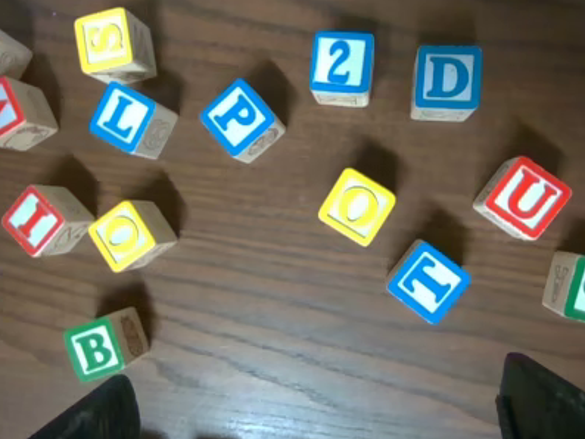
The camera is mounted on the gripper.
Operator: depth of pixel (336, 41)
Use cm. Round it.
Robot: 24 cm.
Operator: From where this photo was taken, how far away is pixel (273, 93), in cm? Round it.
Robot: 27 cm.
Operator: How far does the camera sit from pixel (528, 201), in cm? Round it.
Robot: 22 cm.
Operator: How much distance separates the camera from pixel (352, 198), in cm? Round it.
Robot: 24 cm.
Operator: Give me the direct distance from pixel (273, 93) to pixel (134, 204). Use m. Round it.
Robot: 0.10 m.
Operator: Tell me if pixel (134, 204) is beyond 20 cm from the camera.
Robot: Yes.
